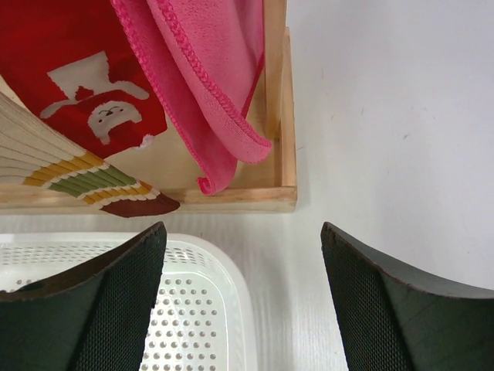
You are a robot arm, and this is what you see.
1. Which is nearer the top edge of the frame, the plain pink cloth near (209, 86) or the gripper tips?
The plain pink cloth near (209, 86)
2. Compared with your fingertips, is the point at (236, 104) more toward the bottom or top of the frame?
Top
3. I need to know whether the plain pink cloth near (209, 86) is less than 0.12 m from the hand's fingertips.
Yes
